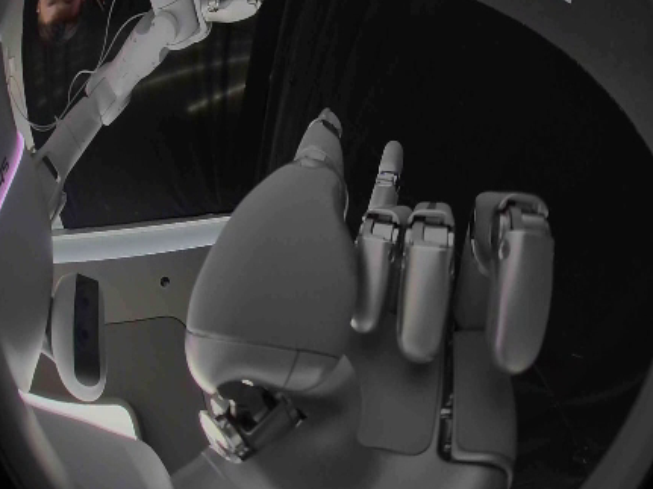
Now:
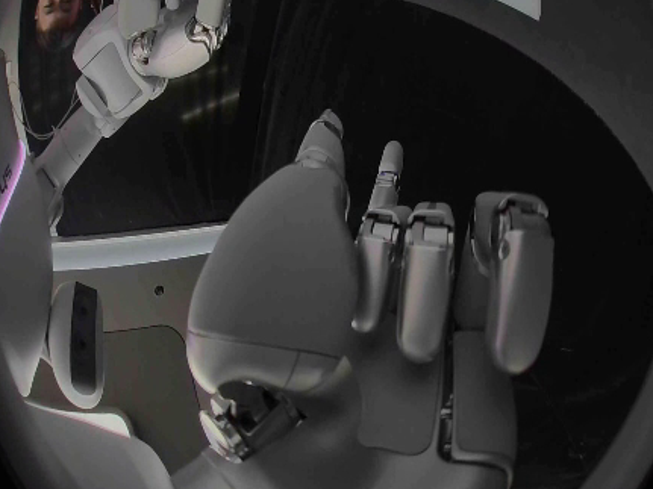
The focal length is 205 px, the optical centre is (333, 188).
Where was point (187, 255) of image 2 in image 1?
[194, 245]
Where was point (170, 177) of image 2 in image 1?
[176, 170]
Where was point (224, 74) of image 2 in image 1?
[230, 66]
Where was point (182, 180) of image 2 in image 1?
[188, 173]
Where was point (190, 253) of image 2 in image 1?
[197, 244]
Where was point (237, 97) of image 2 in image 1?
[243, 89]
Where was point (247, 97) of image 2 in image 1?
[253, 90]
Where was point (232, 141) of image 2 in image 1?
[239, 133]
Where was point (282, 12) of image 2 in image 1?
[289, 2]
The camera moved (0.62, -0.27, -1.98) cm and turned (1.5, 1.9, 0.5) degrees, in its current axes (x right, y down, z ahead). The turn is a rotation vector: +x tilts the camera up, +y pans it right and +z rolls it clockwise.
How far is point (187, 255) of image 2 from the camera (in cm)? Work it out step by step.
In image 1: (194, 245)
Lens distortion: too large to triangulate
Depth ≈ 147.5 cm
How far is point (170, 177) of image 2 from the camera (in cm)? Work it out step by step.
In image 1: (176, 170)
Lens distortion: too large to triangulate
Depth ≈ 128.5 cm
